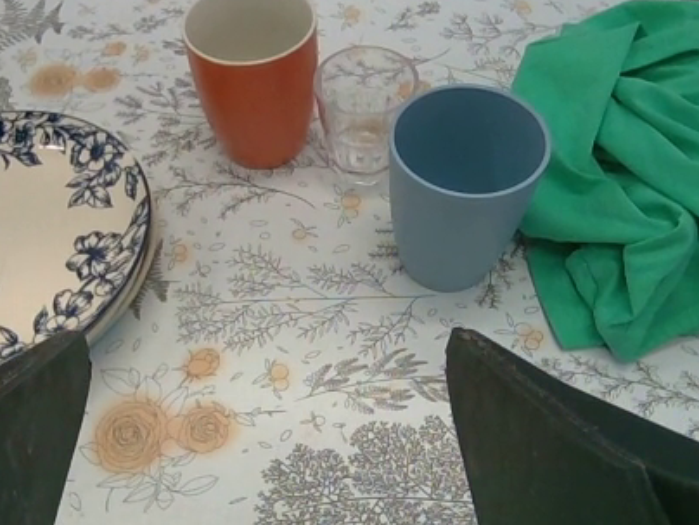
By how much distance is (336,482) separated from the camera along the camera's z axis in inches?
13.79

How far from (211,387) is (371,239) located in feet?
0.450

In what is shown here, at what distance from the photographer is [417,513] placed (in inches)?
13.49

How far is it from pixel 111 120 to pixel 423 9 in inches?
10.66

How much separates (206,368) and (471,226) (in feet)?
0.547

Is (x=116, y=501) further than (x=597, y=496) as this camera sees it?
Yes

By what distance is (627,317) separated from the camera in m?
0.366

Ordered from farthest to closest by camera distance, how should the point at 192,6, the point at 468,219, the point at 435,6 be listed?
1. the point at 435,6
2. the point at 192,6
3. the point at 468,219

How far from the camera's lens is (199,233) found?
43.8 centimetres

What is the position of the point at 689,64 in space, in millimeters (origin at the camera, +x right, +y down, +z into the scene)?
(194, -114, 412)

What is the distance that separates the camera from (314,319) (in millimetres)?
403

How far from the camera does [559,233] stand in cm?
39.1

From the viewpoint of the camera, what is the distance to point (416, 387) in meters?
0.381

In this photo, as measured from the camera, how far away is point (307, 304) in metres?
0.409

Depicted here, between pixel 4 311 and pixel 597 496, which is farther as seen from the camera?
pixel 4 311

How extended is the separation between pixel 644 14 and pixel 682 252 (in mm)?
182

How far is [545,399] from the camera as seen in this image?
0.339ft

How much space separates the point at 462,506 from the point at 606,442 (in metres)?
0.277

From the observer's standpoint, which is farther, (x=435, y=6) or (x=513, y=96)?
(x=435, y=6)

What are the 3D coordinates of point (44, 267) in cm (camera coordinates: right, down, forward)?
(-18.0, 0.3, 38.3)

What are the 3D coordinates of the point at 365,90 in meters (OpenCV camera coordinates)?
(0.010, -0.115, 0.460)

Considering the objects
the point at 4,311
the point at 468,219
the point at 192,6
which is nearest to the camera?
the point at 468,219

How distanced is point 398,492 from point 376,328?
0.095 metres
